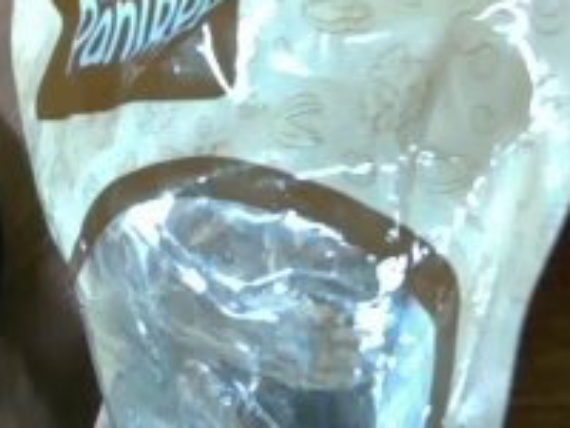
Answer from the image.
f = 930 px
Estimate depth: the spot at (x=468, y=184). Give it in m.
Close to 0.092 m.
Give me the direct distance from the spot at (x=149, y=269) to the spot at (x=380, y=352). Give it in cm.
Roughly 3.0 cm in a straight line.
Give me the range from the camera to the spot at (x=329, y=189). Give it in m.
About 0.097 m from the camera.
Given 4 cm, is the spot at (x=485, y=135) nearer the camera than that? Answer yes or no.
no
